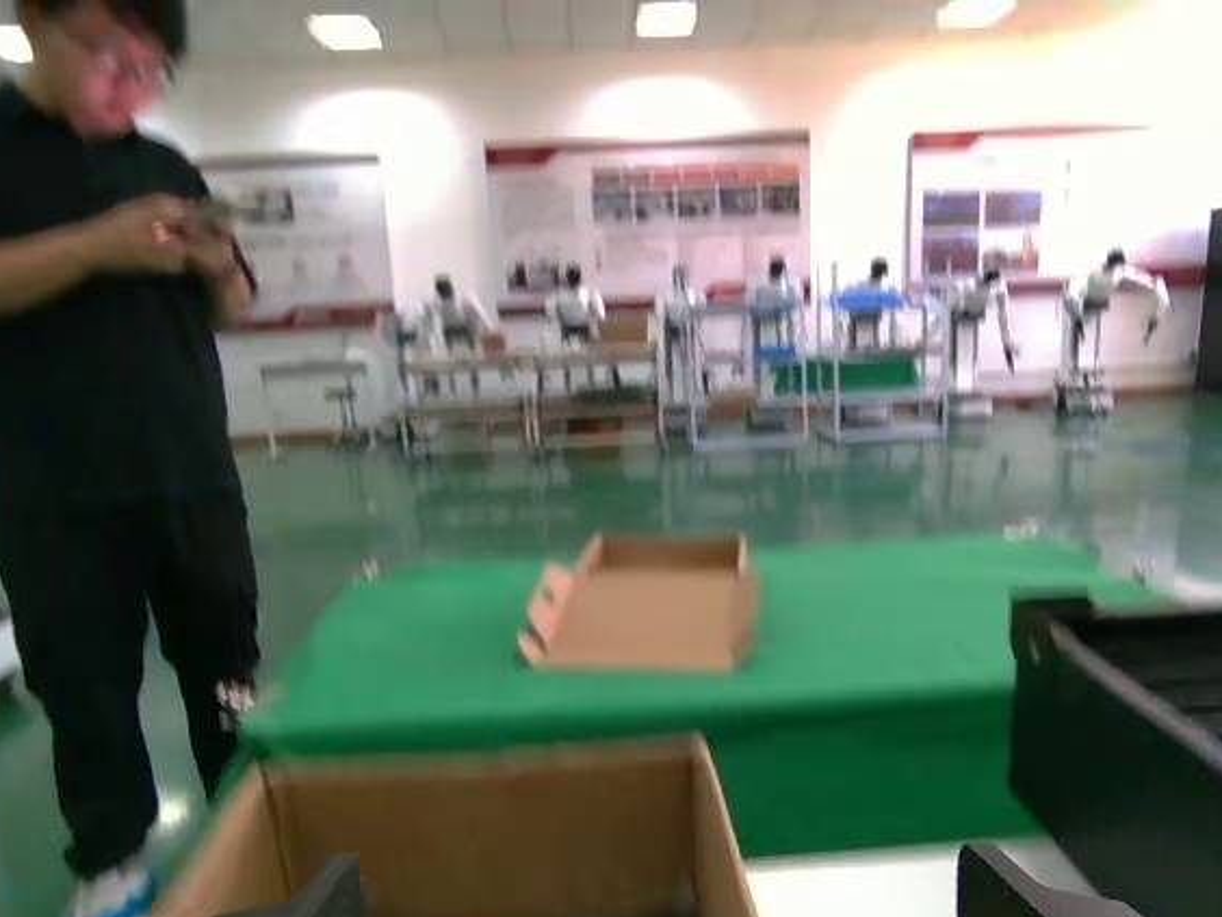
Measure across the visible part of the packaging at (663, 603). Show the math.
Actual span ≈ 29.4 cm
Opposite edges: (529, 603), (757, 603)
Span in the image = 757 - 529 = 228 px
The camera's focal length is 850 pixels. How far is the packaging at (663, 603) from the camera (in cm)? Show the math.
Depth = focal length * actual span / span in the image = 850 * 29.4 / 228 = 109.6 cm
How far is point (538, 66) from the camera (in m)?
6.667
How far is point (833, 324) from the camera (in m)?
6.670
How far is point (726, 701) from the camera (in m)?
0.909
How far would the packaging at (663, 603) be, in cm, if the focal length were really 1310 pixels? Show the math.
Depth = focal length * actual span / span in the image = 1310 * 29.4 / 228 = 168.9 cm
